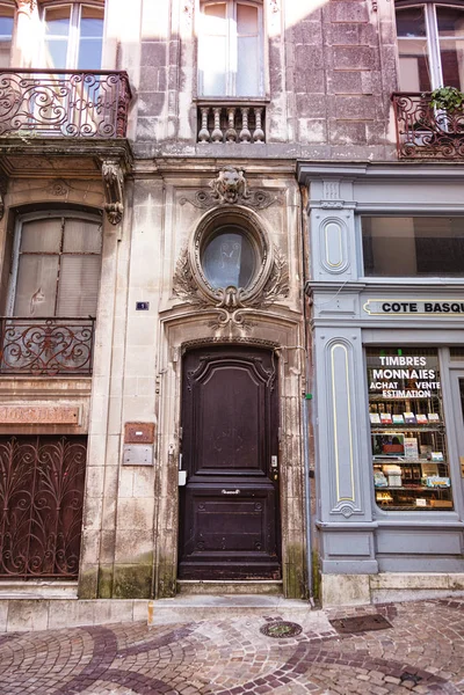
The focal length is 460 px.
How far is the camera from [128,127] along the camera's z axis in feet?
22.6

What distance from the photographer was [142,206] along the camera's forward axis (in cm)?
663

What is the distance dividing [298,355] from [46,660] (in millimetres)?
4355

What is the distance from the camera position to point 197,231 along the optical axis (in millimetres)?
6488

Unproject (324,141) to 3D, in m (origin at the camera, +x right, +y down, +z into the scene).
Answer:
(1.37, -3.05, 6.85)

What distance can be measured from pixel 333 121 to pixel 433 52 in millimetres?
2215

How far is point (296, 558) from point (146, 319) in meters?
3.63

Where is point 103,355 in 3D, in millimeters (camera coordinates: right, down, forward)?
(-1707, 100, 6164)

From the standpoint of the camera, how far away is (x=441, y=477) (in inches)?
235

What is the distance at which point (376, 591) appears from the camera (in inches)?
214

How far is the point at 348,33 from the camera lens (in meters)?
7.24

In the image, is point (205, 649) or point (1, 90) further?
point (1, 90)

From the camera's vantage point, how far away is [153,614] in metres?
5.26

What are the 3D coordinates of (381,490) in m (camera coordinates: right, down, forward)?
(1.91, 1.84, 5.93)

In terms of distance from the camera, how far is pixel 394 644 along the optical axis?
4.34 metres

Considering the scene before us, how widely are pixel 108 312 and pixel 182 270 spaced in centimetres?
116

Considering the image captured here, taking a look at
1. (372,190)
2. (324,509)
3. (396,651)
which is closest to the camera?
(396,651)

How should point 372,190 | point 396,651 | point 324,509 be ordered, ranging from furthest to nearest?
1. point 372,190
2. point 324,509
3. point 396,651

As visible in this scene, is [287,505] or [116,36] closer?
[287,505]

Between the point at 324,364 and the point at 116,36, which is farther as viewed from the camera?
the point at 116,36

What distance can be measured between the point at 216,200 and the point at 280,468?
151 inches

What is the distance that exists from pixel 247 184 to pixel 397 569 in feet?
18.0

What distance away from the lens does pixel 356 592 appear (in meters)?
5.41
